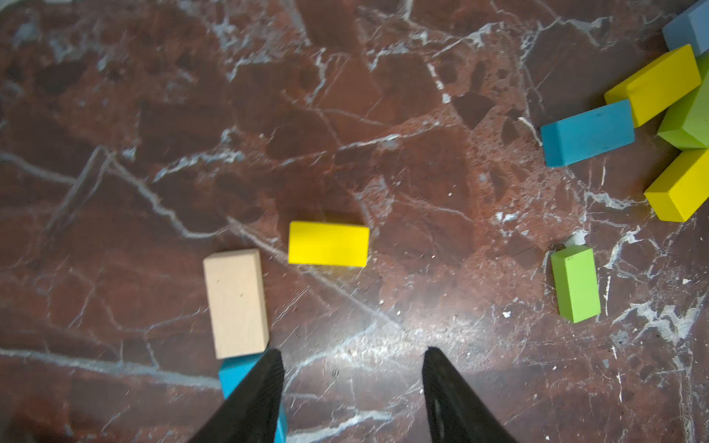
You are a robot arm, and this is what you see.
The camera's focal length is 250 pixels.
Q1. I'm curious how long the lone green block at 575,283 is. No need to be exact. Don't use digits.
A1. Five centimetres

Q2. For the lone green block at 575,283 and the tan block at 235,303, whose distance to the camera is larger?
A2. The lone green block

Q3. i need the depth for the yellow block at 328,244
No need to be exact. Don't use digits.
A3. Sixteen centimetres

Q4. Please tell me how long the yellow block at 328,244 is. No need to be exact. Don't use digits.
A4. Five centimetres

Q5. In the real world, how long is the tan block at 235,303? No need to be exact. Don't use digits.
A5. Six centimetres

